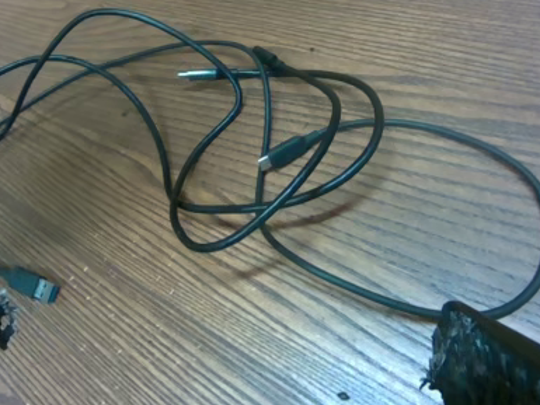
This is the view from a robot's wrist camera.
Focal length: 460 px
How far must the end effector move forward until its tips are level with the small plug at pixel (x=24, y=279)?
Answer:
16.6 cm
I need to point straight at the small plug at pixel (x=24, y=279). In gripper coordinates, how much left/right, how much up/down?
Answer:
12.7 cm left, 12.8 cm down
